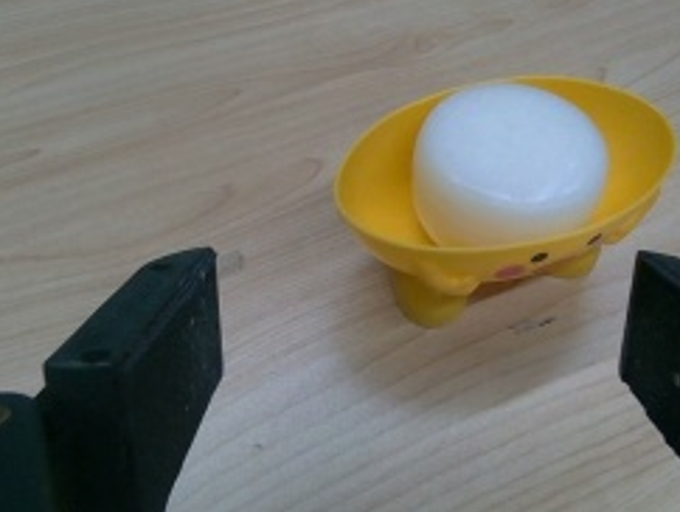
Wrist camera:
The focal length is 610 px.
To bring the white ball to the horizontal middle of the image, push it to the left.
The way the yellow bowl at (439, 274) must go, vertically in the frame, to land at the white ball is up.
